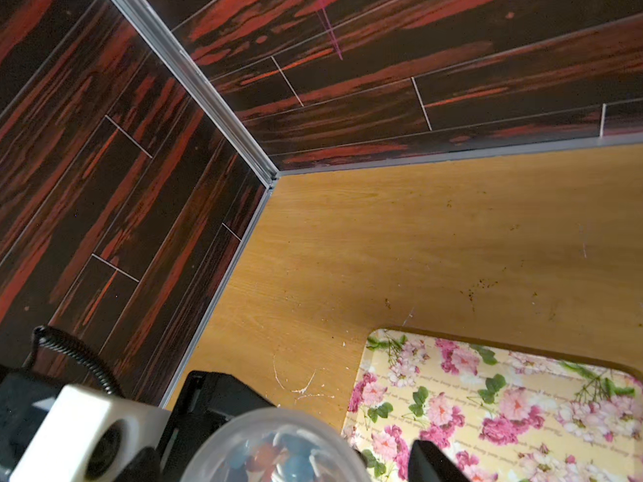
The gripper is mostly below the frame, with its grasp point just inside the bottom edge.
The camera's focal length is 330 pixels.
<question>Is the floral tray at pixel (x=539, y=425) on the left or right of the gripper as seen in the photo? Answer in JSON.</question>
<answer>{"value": "right"}</answer>
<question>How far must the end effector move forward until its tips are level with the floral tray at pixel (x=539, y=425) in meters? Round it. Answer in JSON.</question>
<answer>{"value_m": 0.19}</answer>
